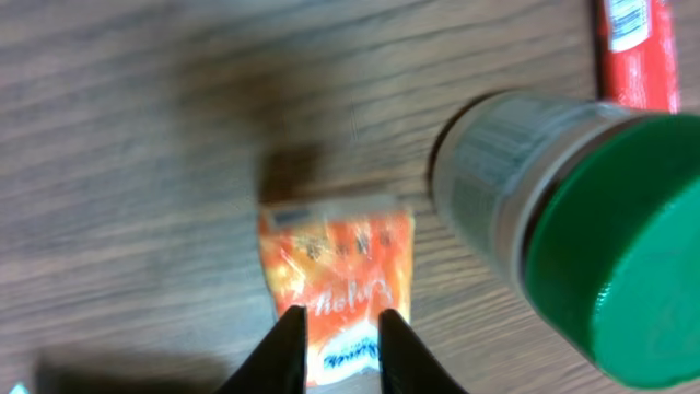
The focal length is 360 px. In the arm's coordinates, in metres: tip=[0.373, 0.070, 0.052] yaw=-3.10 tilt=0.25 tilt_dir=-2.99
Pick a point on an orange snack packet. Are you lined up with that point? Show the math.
Orange snack packet: pixel (336, 242)
Going straight down, the gripper lands at: (330, 279)
Gap right in the picture ≈ 0.002 m
Gap up in the picture ≈ 0.013 m
Picture right, in the arm's axes = (cos(yaw), sin(yaw)) = (cos(-3.10), sin(-3.10)) = (-0.999, -0.042)
Picture up, in the arm's axes = (-sin(yaw), cos(yaw)) = (0.042, -0.999)
Move = gap right × picture right + gap up × picture up = 0.002 × (-0.999, -0.042) + 0.013 × (0.042, -0.999) = (-0.001, -0.013) m
New position = tip + move = (0.373, 0.070) + (-0.001, -0.013) = (0.372, 0.057) m
Distance to move = √((-0.001)² + (-0.013)²) = 0.013 m
Lined up (within 0.02 m)? 0.013 < 0.02, so yes
